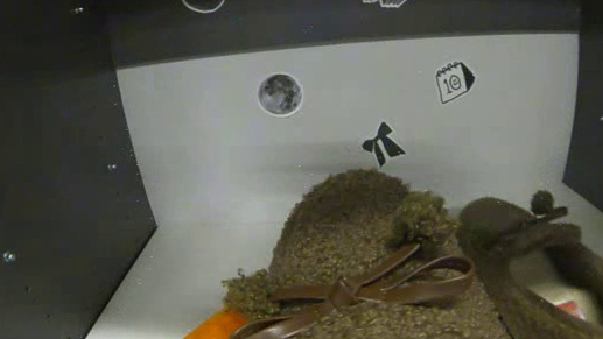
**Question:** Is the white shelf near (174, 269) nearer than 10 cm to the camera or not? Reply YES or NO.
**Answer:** NO

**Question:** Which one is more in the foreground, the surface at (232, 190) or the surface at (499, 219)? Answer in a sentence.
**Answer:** That's the surface at (499, 219).

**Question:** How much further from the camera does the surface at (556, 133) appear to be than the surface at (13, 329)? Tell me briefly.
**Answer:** 18.4 cm farther.

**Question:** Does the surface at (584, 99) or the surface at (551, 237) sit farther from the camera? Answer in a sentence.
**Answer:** My answer is the surface at (584, 99).

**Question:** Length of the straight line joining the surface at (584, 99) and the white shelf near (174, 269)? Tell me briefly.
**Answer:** Estimated: 45.1 cm.

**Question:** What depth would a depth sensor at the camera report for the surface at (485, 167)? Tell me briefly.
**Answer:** Estimated at 34.5 cm.

